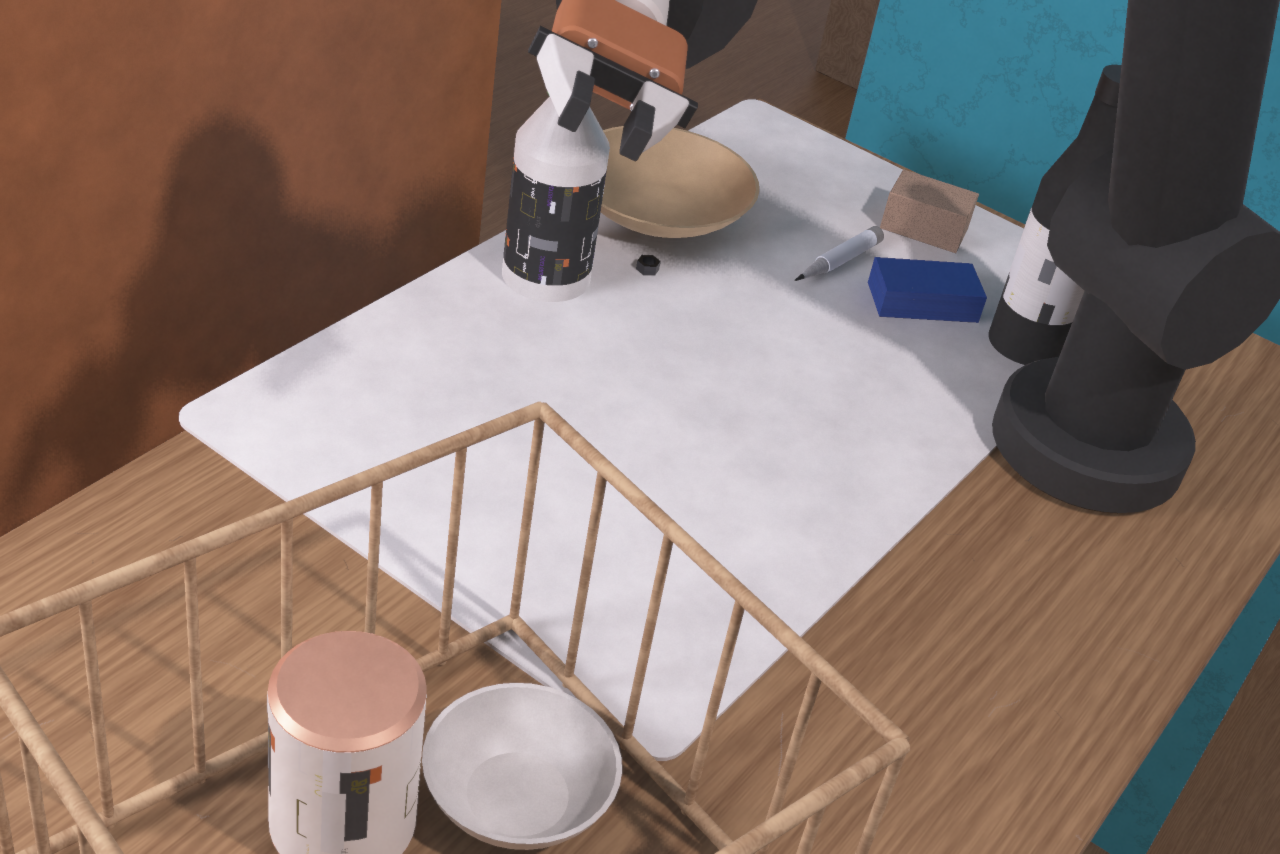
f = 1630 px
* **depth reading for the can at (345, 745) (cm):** 74
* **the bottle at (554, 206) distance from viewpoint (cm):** 116
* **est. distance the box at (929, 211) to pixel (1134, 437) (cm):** 31
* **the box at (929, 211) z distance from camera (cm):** 133
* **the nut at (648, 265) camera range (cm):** 125
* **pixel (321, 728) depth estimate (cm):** 74
